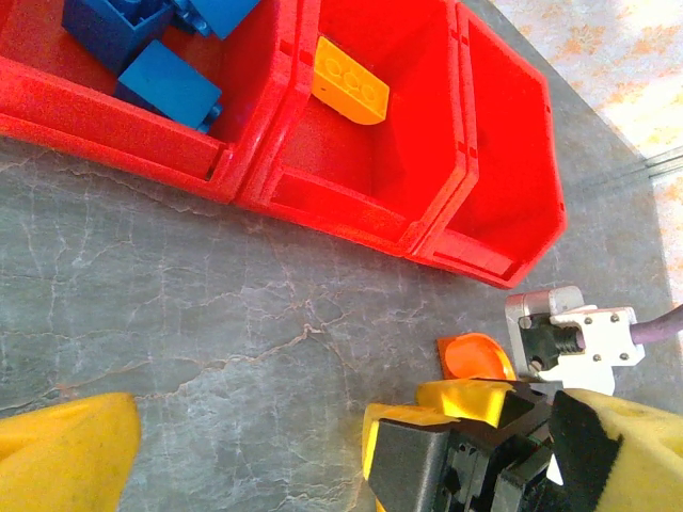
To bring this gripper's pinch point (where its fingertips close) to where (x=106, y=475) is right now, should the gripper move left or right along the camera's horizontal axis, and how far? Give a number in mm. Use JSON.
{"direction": "left", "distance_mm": 47}

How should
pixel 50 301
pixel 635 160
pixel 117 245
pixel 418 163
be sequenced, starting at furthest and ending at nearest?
pixel 635 160 > pixel 418 163 > pixel 117 245 > pixel 50 301

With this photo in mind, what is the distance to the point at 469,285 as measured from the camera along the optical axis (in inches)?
14.05

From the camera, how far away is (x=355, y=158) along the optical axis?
305mm

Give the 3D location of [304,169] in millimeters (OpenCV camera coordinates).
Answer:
(-21, -58, 275)

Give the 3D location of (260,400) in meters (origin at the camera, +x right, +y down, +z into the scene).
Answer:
(-0.040, 0.077, 0.225)

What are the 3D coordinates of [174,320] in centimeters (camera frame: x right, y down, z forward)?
(-8.0, 3.2, 20.8)

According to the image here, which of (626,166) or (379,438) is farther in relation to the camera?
(626,166)

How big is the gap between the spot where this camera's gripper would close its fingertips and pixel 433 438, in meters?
0.109

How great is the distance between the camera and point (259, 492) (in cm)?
21.3

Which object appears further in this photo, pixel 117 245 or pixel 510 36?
pixel 510 36

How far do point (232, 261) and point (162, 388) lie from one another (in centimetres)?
7.4

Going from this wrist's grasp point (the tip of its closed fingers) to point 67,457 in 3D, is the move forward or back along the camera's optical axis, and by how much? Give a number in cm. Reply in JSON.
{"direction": "back", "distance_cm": 2.1}

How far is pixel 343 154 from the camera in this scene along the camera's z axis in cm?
29.9

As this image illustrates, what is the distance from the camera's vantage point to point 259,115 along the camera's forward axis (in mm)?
188

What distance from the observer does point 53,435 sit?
0.234 feet

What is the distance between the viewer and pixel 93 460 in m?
0.080

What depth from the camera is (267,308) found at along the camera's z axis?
23.9 centimetres

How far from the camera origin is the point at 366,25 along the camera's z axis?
30.3 centimetres

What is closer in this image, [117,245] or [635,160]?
[117,245]

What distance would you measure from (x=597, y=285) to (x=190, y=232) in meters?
0.496

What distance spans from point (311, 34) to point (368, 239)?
11.5cm

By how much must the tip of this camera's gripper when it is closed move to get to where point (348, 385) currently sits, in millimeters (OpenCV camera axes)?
(6, 45, 167)

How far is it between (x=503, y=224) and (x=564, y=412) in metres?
0.284

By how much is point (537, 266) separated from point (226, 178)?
0.354 m

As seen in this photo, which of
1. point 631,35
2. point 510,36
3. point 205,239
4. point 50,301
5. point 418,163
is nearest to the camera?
point 50,301

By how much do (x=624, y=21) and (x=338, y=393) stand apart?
2.060 ft
